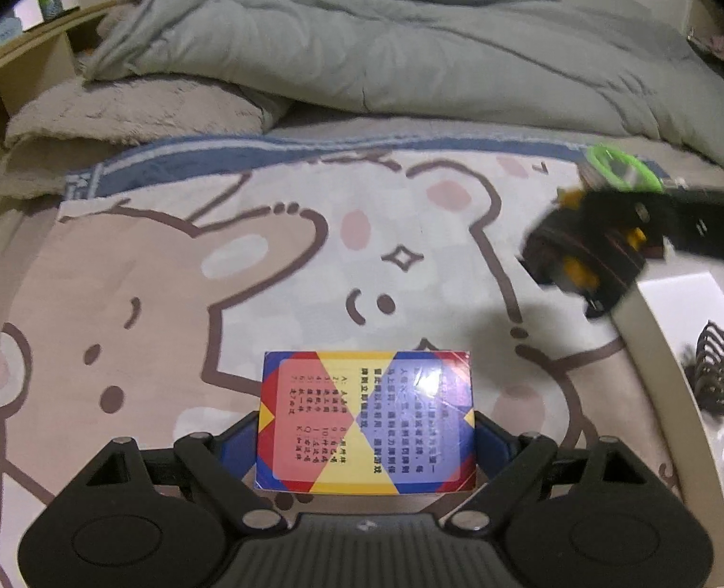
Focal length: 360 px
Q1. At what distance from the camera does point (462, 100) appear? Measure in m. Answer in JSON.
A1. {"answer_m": 0.488}

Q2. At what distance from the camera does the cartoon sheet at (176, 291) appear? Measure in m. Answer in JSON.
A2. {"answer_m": 0.288}

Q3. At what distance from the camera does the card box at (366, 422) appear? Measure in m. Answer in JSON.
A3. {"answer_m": 0.125}

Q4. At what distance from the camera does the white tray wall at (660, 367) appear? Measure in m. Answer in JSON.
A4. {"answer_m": 0.205}

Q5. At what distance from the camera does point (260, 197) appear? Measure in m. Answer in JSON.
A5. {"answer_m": 0.356}

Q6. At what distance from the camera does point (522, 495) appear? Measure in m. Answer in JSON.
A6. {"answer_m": 0.063}

